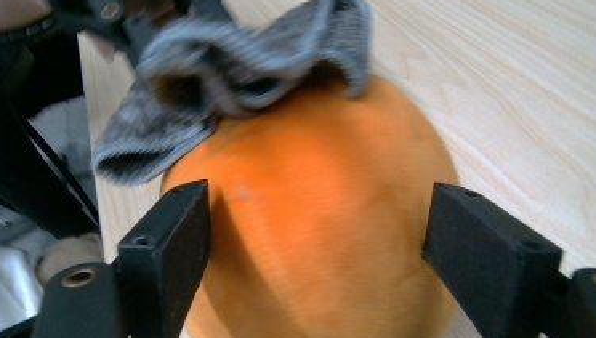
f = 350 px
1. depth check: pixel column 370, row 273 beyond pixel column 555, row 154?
No.
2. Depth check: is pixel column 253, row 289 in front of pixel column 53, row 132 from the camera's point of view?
Yes.
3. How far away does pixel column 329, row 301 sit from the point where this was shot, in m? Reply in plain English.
It's roughly 0.106 m from the lens.
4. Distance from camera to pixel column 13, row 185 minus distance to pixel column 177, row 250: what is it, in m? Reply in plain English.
0.333 m more distance.
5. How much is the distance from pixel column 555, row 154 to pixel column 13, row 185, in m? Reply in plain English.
roughly 0.527 m
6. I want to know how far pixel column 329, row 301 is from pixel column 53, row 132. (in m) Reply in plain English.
It comes to 1.717 m.
